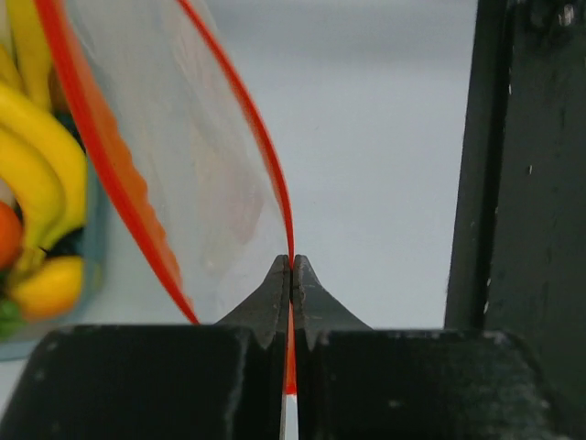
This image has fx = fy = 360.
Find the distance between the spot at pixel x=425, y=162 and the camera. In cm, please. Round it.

Approximately 39 cm.

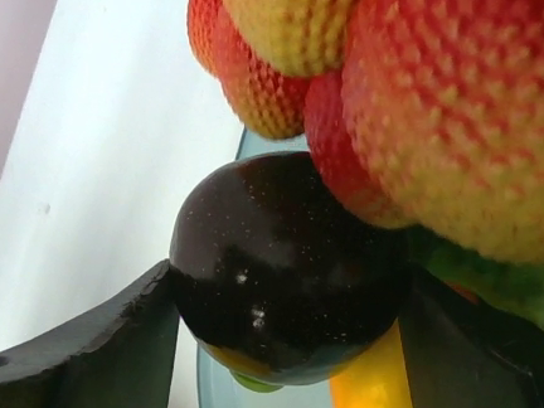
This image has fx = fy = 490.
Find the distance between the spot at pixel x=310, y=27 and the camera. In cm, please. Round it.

Approximately 7 cm.

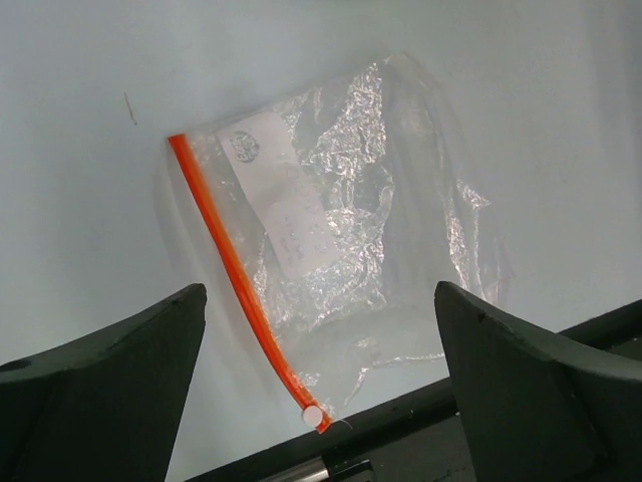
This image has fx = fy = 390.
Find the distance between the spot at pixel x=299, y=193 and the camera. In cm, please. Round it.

Approximately 34 cm.

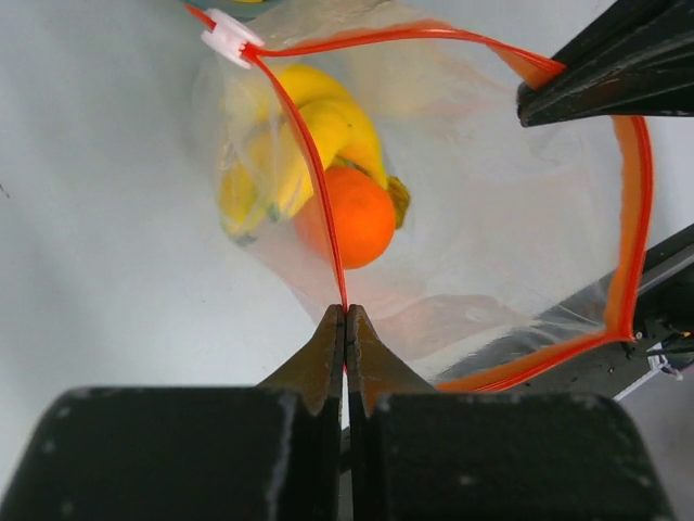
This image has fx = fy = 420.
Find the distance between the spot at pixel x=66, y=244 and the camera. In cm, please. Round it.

Approximately 31 cm.

